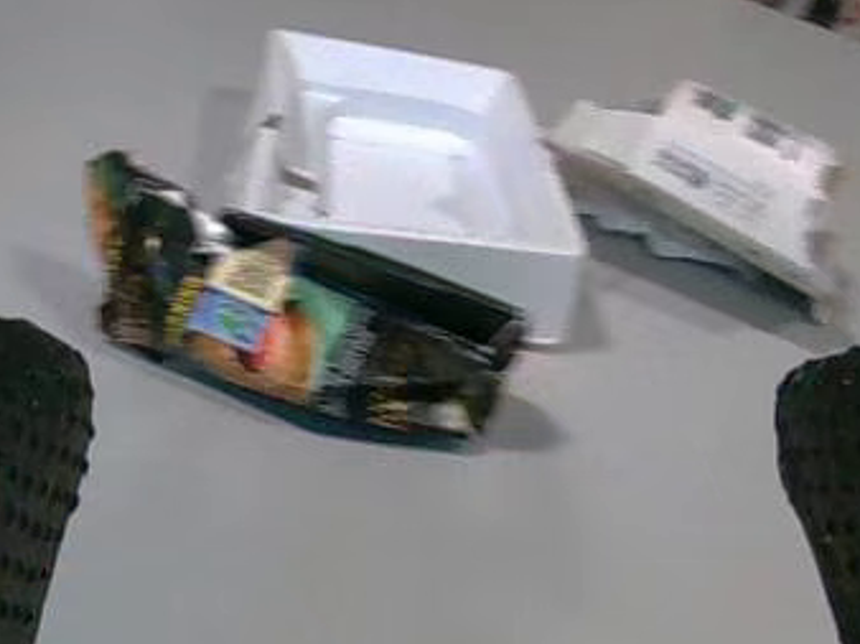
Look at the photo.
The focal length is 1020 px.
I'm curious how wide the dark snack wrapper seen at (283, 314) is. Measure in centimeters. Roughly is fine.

Approx. 4 cm.

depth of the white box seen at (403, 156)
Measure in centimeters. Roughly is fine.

Approx. 40 cm.

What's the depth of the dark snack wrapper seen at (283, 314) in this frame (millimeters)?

Approx. 259 mm.

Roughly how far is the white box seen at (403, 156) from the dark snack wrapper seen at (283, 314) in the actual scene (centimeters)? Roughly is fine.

Approx. 16 cm.

